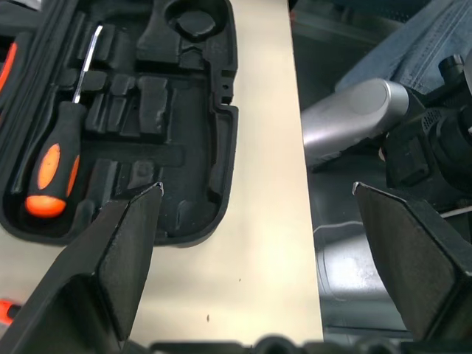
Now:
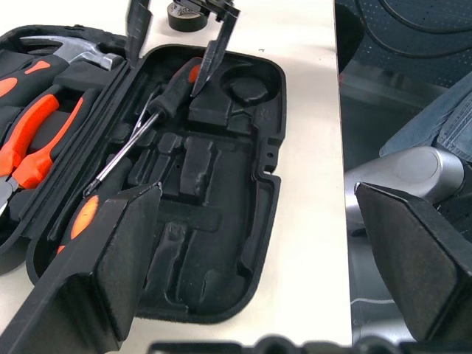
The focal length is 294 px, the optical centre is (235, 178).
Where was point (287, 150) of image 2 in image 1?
[241, 82]
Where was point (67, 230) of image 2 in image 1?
[32, 180]
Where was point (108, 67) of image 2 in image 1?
[37, 7]
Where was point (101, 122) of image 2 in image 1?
[43, 69]
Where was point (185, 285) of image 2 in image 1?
[160, 216]
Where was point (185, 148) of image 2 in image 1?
[139, 89]
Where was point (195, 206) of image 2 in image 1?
[159, 144]
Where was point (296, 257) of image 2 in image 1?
[260, 179]
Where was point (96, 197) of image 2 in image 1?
[56, 145]
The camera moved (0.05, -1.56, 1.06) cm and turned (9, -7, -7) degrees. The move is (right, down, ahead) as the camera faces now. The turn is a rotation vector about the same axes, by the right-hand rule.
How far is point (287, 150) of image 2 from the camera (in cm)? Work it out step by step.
Same point in image 1: (241, 82)
Lens distortion: small
Without the rotation = (241, 82) rotated by (-9, 7, 7) degrees = (285, 134)
Shift in y = 134 - 150 = -16 px
Pixels from centre = 134 - 178 = -44 px
Depth = (focal length * move down - pixels from centre * move ahead) / shift = (294 * (-1.56) - (-44) * 1.06) / (-16) = (-458.64 - (-46.64)) / (-16) = -412 / (-16) = 25.8 cm
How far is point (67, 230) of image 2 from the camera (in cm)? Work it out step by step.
Same point in image 1: (32, 180)
Lens distortion: small
Without the rotation = (32, 180) rotated by (-9, 7, 7) degrees = (78, 203)
Shift in y = 203 - 230 = -27 px
Pixels from centre = 203 - 178 = 25 px
Depth = (focal length * move down - pixels from centre * move ahead) / shift = (294 * (-1.56) - 25 * 1.06) / (-27) = (-458.64 - 26.5) / (-27) = -485.14 / (-27) = 18.0 cm
